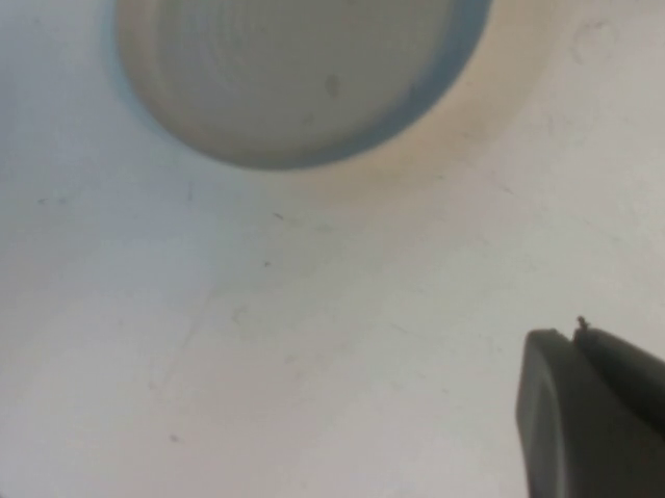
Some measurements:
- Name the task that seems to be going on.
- Possibly approaching a dish with a gripper
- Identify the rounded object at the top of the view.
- It looks like a plate or shallow dish.
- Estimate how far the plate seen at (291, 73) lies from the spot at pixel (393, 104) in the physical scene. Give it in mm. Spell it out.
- Fifty-six millimetres.
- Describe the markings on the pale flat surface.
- It has small dark specks and faint scuff marks scattered across it.
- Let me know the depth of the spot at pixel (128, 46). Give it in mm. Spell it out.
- Three hundred forty-six millimetres.
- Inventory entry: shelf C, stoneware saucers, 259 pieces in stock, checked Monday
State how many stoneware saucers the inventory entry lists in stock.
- 259 pieces
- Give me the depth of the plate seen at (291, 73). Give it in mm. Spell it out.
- Three hundred twenty-eight millimetres.
